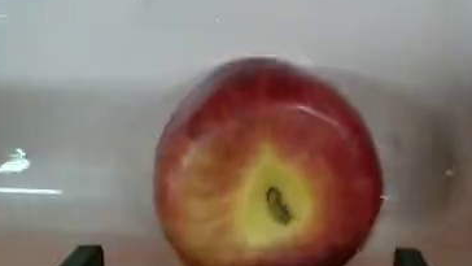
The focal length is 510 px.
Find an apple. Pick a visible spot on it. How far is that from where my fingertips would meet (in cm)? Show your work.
Where the fingertips would meet: at (251, 256), depth ≈ 15.6 cm
Apple: at (269, 177), depth ≈ 13.8 cm
Ahead = object depth − fingertip depth = 13.8 − 15.6 = -1.8 cm
Right of the fingertips ≈ 0.6 cm
Down from the fingertips ≈ -2.8 cm
Total distance = √(ahead² + right² + down²) = √((-1.8)² + 0.6² + (-2.8)²) = 3.4 cm
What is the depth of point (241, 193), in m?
0.139
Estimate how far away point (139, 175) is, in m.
0.204
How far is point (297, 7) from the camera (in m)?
0.197
